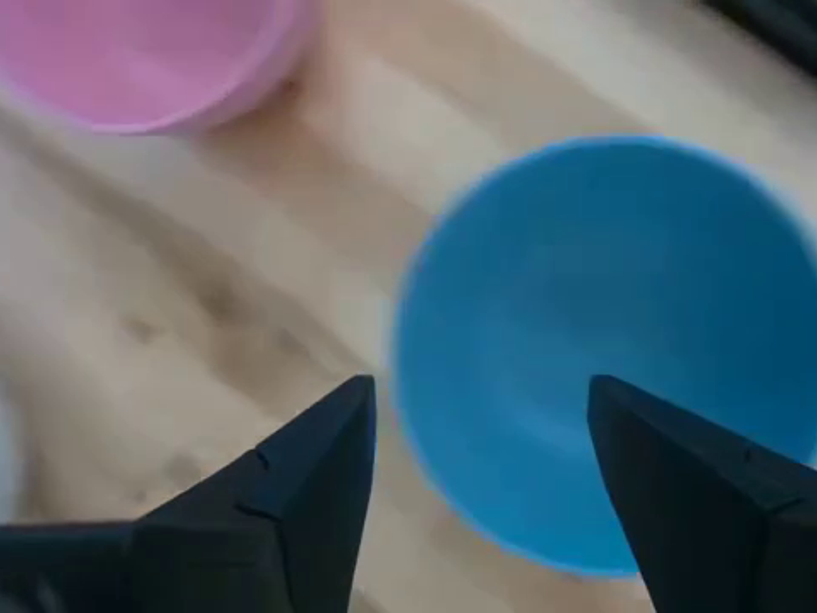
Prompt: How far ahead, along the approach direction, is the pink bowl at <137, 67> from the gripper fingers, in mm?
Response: 194

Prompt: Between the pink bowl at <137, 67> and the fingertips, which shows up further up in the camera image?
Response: the pink bowl at <137, 67>

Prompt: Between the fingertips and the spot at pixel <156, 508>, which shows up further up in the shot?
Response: the fingertips

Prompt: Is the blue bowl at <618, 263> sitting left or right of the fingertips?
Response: right

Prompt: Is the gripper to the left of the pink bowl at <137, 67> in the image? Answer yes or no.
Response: no

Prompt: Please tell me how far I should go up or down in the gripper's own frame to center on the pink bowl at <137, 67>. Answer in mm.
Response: 69 up

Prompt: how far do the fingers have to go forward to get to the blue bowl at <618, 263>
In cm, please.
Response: 14.5

